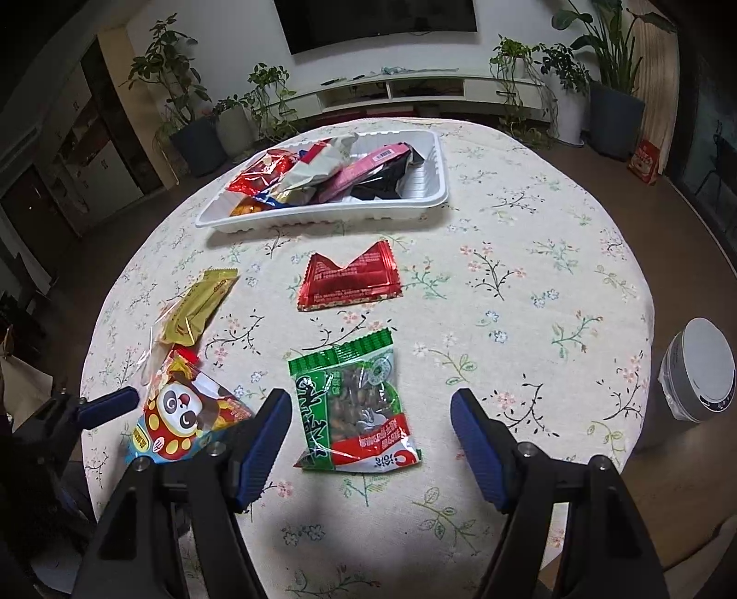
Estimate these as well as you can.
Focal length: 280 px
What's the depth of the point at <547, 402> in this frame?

13.1 centimeters

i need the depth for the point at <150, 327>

23.1 centimeters

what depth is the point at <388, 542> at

10.5 centimeters

